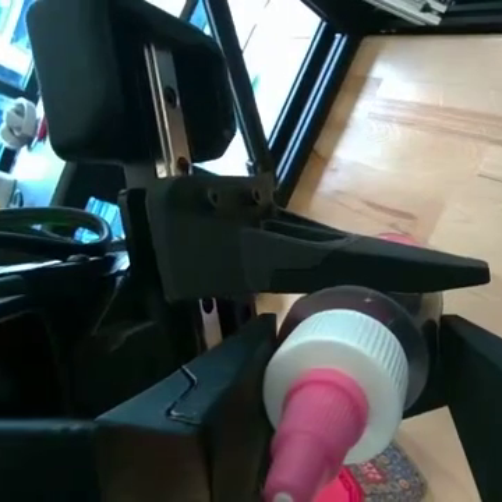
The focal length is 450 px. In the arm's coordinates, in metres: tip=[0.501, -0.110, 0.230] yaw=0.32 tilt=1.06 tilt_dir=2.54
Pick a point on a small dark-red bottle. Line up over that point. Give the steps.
Small dark-red bottle: at (338, 366)
Going straight down, the gripper lands at: (356, 334)
Offset right in the picture ≈ 0.017 m (measured in the arm's xy plane; from this camera angle, the point appears left of the landing spot)
Offset up in the picture ≈ -0.013 m
Picture right, in the arm's axes = (cos(yaw), sin(yaw)) = (cos(0.32), sin(0.32)) = (0.949, 0.315)
Picture up, in the arm's axes = (-sin(yaw), cos(yaw)) = (-0.315, 0.949)
Move = offset right × picture right + offset up × picture up = 0.017 × (0.949, 0.315) + (-0.013) × (-0.315, 0.949) = (0.020, -0.007) m
Target = tip + move = (0.501, -0.110) + (0.020, -0.007) = (0.521, -0.117) m
Distance to move = √(0.020² + (-0.007)²) = 0.021 m
Lined up before the move (within 0.02 m)? 0.021 ≥ 0.02, so no
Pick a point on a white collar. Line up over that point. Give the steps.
White collar: at (370, 357)
Going straight down, the gripper lands at: (356, 334)
Offset right in the picture ≈ 0.022 m
Offset up in the picture ≈ -0.013 m
Picture right, in the arm's axes = (cos(yaw), sin(yaw)) = (cos(0.32), sin(0.32)) = (0.949, 0.315)
Picture up, in the arm's axes = (-sin(yaw), cos(yaw)) = (-0.315, 0.949)
Move = offset right × picture right + offset up × picture up = 0.022 × (0.949, 0.315) + (-0.013) × (-0.315, 0.949) = (0.025, -0.005) m
Target = tip + move = (0.501, -0.110) + (0.025, -0.005) = (0.526, -0.115) m
Distance to move = √(0.025² + (-0.005)²) = 0.025 m
Lined up before the move (within 0.02 m)? 0.025 ≥ 0.02, so no
